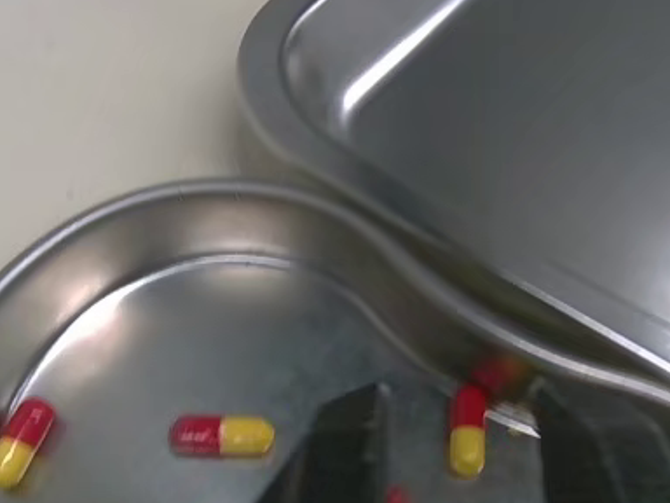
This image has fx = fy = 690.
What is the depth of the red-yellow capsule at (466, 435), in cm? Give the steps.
Physical size ~ 2.0 cm
Edges: (465, 477), (469, 385)
Size in the image = sqrt((469 - 465)**2 + (477 - 385)**2) = 92 px
Depth = focal length * physical size / size in the image = 690 * 2.0 / 92 = 15.0 cm
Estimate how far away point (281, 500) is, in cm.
7.2
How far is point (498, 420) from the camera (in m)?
0.149
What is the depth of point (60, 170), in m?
0.171
